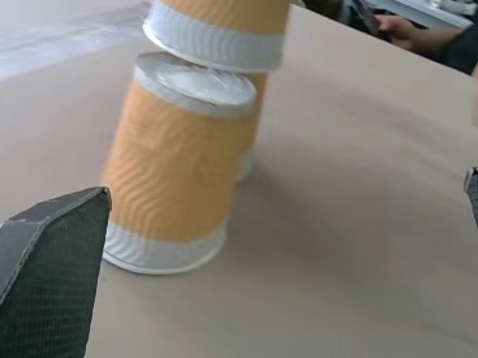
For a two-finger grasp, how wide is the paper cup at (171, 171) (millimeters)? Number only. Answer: 58
